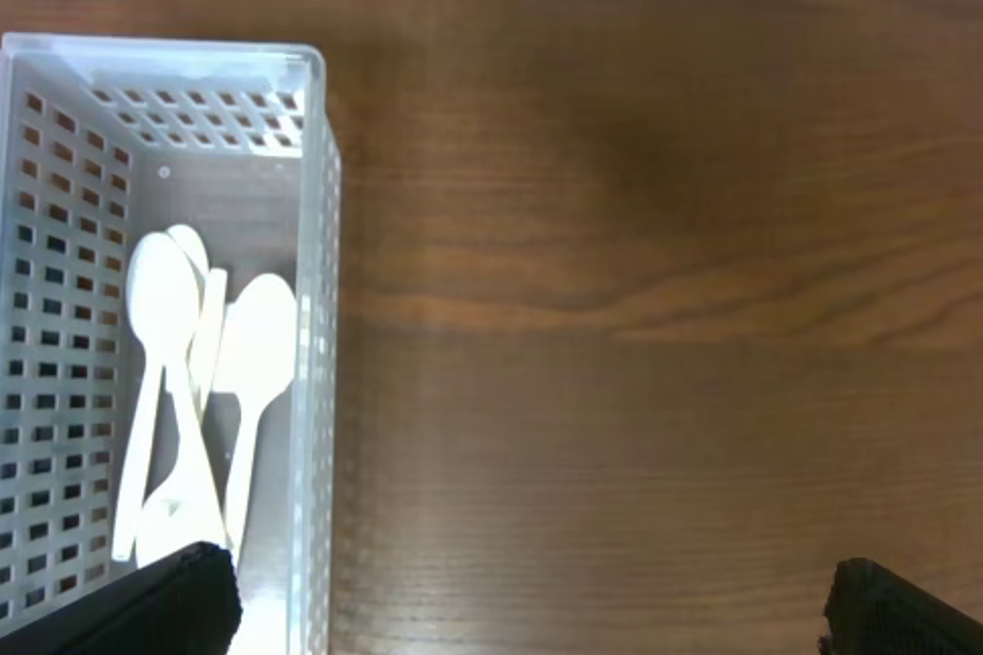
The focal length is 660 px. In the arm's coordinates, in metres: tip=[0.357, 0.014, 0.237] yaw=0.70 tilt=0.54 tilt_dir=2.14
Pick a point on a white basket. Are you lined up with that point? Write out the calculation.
White basket: at (161, 132)
Spot straight below the gripper: (493, 479)
Offset right in the image: about -0.165 m
Offset up in the image: about 0.169 m
Image right, in the arm's axes = (cos(yaw), sin(yaw)) = (cos(0.70), sin(0.70)) = (0.765, 0.644)
Image up, in the arm's axes = (-sin(yaw), cos(yaw)) = (-0.644, 0.765)
Move = offset right * image right + offset up * image up = -0.165 * (0.765, 0.644) + 0.169 * (-0.644, 0.765) = (-0.235, 0.023) m
Goal = tip + move = (0.357, 0.014) + (-0.235, 0.023) = (0.122, 0.037) m
Length of the move = sqrt((-0.235)^2 + 0.023^2) = 0.236 m
Lined up (within 0.02 m)? 0.236 >= 0.02, so no
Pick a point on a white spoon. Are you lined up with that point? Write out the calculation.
White spoon: at (260, 335)
Spot straight below the gripper: (493, 479)
Offset right in the image: about -0.119 m
Offset up in the image: about 0.073 m
Image right, in the arm's axes = (cos(yaw), sin(yaw)) = (cos(0.70), sin(0.70)) = (0.765, 0.644)
Image up, in the arm's axes = (-sin(yaw), cos(yaw)) = (-0.644, 0.765)
Move = offset right * image right + offset up * image up = -0.119 * (0.765, 0.644) + 0.073 * (-0.644, 0.765) = (-0.138, -0.021) m
Goal = tip + move = (0.357, 0.014) + (-0.138, -0.021) = (0.219, -0.007) m
Length of the move = sqrt((-0.138)^2 + (-0.021)^2) = 0.140 m
Lined up (within 0.02 m)? 0.140 >= 0.02, so no
